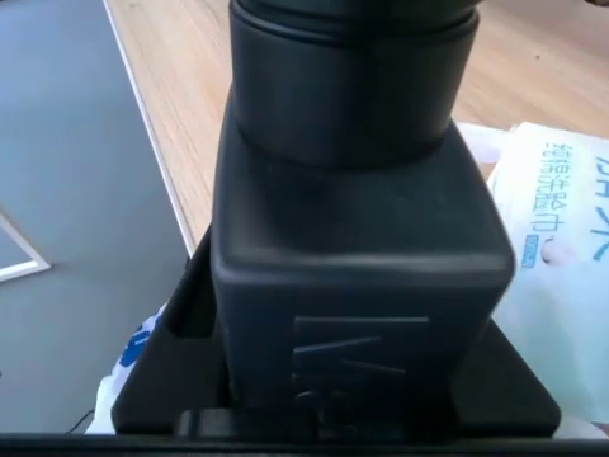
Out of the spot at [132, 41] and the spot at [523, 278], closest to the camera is the spot at [523, 278].
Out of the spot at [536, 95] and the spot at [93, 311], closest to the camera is the spot at [536, 95].
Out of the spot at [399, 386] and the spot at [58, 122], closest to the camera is the spot at [399, 386].
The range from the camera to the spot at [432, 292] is 5.5 centimetres.
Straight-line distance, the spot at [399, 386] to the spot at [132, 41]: 46.0 centimetres.
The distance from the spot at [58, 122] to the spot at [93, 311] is 104.0 centimetres.
